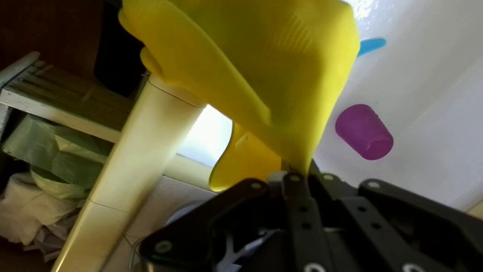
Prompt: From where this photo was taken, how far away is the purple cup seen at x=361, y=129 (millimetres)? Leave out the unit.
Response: 462

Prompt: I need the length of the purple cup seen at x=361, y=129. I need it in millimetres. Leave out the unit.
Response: 102

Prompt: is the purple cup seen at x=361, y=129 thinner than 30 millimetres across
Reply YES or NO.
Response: NO

